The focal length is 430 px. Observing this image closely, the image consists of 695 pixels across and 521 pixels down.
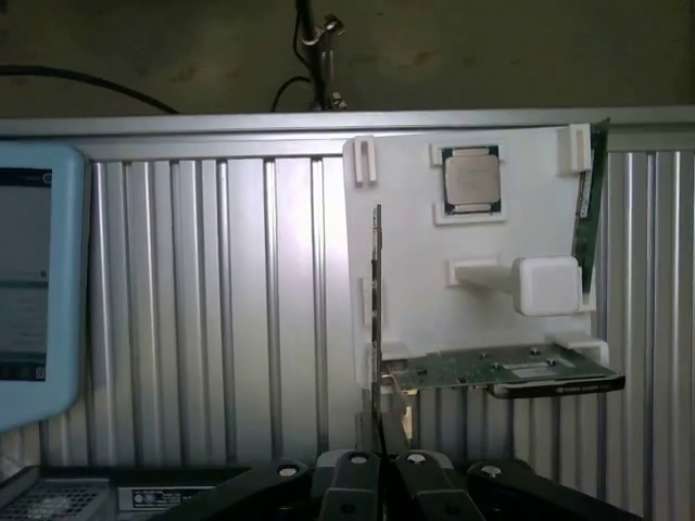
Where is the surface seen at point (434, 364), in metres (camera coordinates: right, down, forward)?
(0.064, 0.072, 0.312)

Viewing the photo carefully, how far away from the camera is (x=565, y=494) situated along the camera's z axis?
8.9cm

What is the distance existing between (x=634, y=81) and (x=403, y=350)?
4.330 feet

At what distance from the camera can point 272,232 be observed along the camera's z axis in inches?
14.01

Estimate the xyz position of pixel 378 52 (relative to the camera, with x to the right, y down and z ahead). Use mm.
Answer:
(91, -609, 1215)

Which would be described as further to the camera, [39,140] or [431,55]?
[431,55]

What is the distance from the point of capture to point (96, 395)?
0.36 metres

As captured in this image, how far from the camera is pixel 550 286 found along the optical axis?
0.675 ft

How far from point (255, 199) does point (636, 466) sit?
15.60 inches

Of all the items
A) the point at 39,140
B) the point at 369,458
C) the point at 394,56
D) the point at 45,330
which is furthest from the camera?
the point at 394,56

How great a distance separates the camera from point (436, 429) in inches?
14.32

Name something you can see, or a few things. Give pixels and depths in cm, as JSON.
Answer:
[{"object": "screen", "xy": [21, 282], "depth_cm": 32.8}]

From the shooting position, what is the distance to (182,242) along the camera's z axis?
355 millimetres

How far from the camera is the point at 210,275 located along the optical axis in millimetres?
356

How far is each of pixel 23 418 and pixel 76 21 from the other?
4.375 ft

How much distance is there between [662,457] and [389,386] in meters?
0.26

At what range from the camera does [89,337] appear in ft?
1.17

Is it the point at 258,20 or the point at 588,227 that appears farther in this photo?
the point at 258,20
